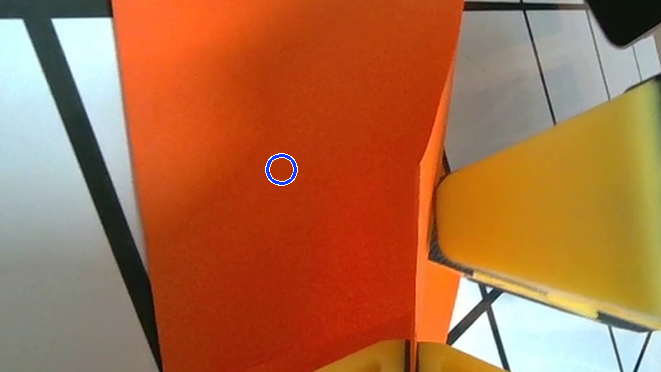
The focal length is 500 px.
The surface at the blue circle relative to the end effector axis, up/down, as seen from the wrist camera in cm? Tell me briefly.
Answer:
Target offset 2.7 centimetres up.
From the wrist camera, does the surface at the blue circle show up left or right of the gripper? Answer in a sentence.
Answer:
It's left for the surface at the blue circle.
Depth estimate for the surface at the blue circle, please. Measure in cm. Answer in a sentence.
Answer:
The camera is 10.8 centimetres from the surface at the blue circle.
